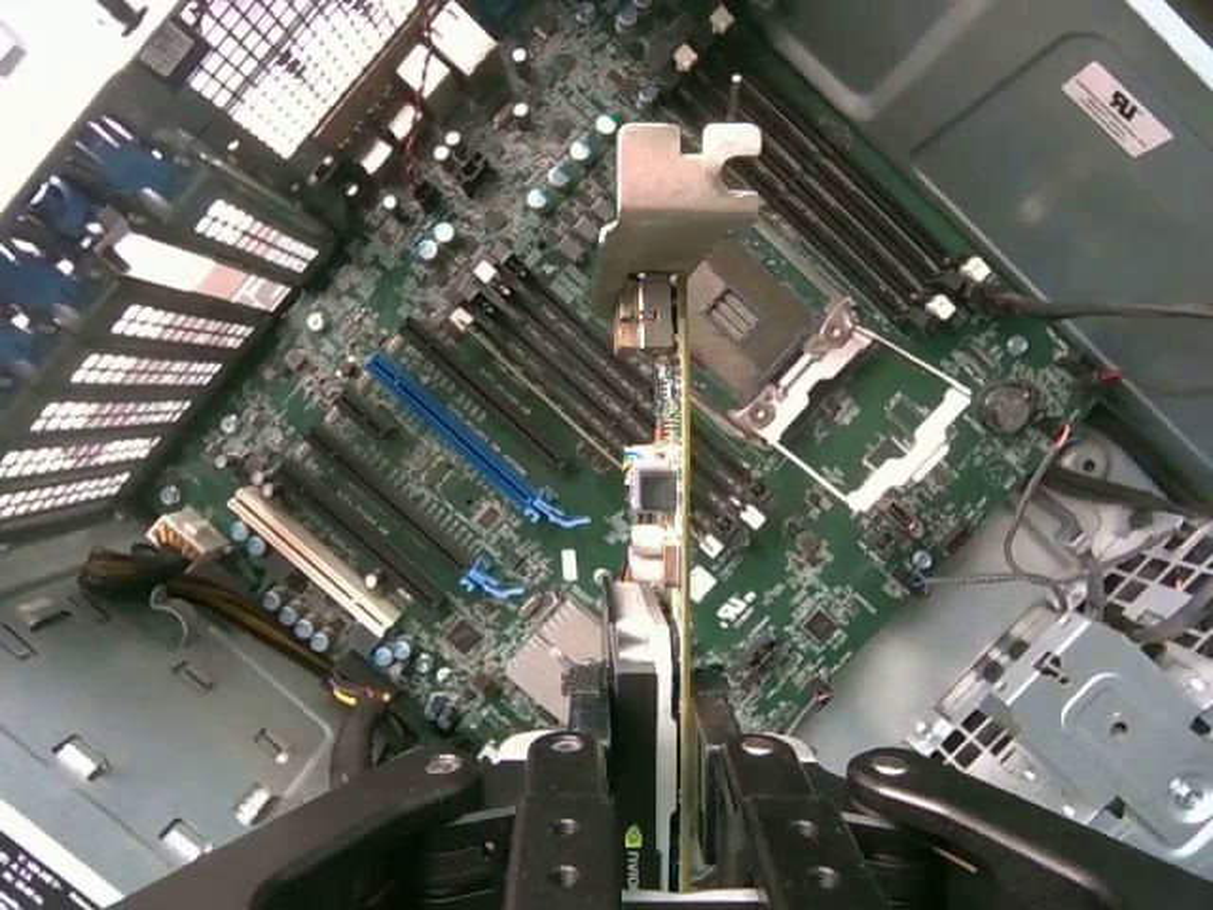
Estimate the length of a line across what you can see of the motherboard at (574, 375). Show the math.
Actual size ≈ 29.1 cm
Endpoints: (368, 199), (875, 632)
Apparent size = √((875 − 368)² + (632 − 199)²) = 667 px
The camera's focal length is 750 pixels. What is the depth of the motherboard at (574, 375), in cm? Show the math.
Depth = focal length × actual size / apparent size = 750 × 29.1 / 667 = 32.7 cm
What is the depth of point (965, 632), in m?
0.350
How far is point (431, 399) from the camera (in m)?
0.320
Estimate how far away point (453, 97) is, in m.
0.298
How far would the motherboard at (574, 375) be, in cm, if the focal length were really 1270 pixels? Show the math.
Depth = focal length × actual size / apparent size = 1270 × 29.1 / 667 = 55.4 cm
